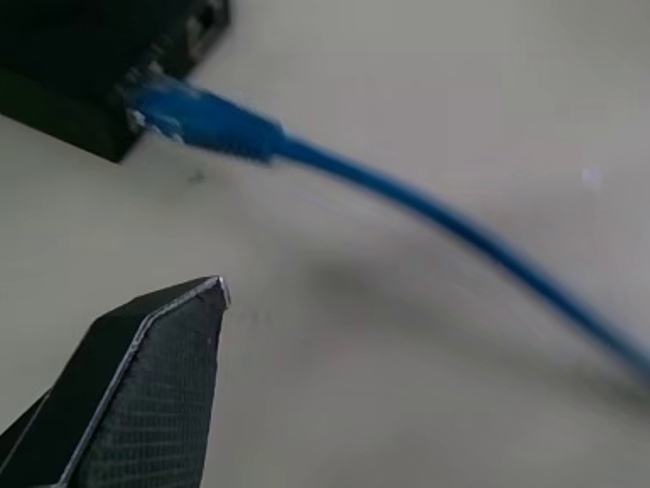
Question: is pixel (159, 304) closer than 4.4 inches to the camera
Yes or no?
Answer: yes

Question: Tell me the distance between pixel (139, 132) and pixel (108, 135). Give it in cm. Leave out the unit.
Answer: 0.9

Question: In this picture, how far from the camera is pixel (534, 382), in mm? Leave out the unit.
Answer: 141

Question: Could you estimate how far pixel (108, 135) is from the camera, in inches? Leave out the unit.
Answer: 6.4

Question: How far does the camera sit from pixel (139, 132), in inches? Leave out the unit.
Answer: 6.7

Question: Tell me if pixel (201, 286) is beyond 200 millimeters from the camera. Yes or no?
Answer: no

